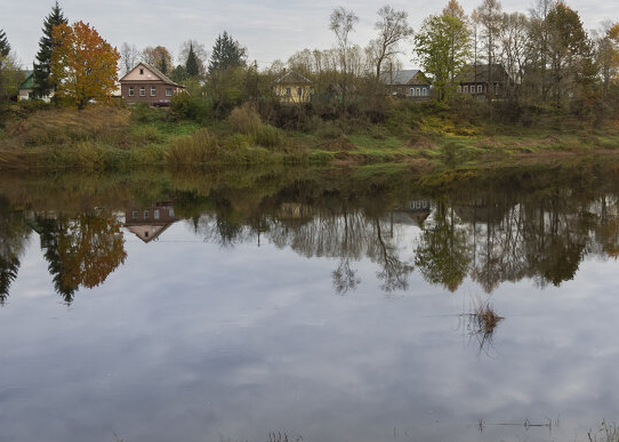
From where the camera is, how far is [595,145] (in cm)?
6146

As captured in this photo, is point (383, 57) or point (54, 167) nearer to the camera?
point (54, 167)

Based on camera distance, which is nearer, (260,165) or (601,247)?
(601,247)

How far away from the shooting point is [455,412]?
8.69 m

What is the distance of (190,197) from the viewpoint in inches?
1326

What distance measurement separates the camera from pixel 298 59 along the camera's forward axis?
200 ft

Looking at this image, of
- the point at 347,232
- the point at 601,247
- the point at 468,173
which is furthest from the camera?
the point at 468,173

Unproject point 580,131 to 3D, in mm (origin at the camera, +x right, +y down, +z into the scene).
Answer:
(27564, -9070, 63832)

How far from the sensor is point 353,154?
5184 cm

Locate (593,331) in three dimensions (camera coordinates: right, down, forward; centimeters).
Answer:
(519, 202, 1149)

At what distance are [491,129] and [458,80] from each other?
6.68 meters

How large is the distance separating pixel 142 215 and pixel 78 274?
10243 millimetres

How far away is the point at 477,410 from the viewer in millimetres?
8721

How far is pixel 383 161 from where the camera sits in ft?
170

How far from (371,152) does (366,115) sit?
24.3 feet

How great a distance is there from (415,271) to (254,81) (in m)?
43.1

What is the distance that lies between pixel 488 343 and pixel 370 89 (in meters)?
50.5

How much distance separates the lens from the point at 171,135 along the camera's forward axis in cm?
5354

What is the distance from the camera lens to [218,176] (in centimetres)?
4323

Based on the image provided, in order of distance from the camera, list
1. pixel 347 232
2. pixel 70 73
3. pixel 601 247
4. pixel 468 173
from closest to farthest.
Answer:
pixel 601 247 → pixel 347 232 → pixel 468 173 → pixel 70 73

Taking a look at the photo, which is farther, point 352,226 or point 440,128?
point 440,128

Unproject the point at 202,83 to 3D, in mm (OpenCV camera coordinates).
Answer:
(-9502, -12598, 61679)

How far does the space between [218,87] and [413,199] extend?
31.3 metres
